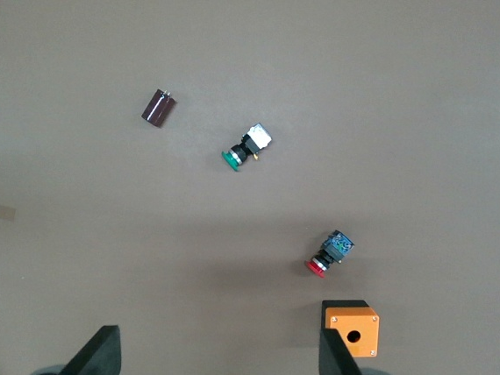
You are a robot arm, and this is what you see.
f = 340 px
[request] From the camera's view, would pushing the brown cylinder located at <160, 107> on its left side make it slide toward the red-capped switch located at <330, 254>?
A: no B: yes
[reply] B
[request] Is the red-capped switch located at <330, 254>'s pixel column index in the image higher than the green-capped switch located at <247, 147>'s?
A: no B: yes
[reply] B
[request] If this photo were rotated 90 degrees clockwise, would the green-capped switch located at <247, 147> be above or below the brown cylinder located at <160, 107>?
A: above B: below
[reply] B
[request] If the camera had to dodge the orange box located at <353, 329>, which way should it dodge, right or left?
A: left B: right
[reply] A
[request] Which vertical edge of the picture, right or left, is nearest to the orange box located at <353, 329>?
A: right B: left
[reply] A
